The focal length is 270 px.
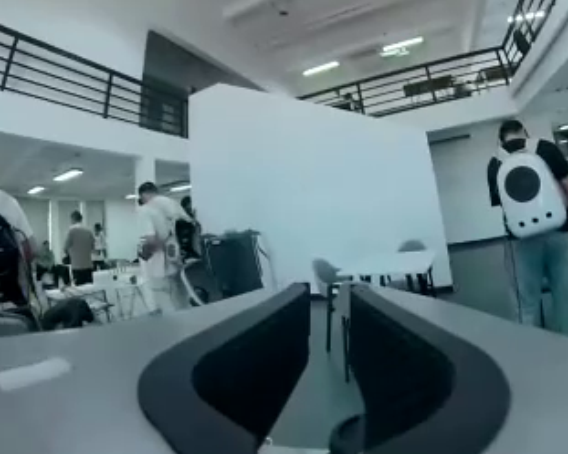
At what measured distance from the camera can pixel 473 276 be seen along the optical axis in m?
3.120

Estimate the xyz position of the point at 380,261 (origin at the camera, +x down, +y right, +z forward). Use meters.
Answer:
(0.316, 0.802, 2.287)

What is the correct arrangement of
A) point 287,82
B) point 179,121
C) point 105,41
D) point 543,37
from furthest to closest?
point 287,82 → point 179,121 → point 105,41 → point 543,37

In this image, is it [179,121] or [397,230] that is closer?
[397,230]

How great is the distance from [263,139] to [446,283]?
3.012 metres

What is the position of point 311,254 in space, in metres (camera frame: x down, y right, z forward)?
(0.359, 0.347, 3.648)

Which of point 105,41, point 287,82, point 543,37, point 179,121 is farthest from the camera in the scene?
point 287,82

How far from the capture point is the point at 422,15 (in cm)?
460.4

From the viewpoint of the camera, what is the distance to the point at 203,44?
4802 mm

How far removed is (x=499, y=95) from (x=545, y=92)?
2.879 feet

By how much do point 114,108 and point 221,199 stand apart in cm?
214.6

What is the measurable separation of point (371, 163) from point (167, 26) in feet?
14.474

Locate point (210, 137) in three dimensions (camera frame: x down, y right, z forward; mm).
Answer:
(-1377, -1198, 4258)

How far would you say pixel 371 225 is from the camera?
10.592ft

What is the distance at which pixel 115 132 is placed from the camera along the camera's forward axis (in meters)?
3.559

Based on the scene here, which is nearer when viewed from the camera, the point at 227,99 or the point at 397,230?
the point at 397,230

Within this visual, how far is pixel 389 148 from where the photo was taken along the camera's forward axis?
3013 millimetres

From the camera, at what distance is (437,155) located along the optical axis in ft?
14.615

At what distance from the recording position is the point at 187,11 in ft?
14.102

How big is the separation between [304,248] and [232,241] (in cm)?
90.7

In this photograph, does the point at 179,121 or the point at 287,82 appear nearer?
the point at 179,121

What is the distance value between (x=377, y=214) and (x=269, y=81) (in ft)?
17.266

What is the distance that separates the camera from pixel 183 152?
4.534 metres
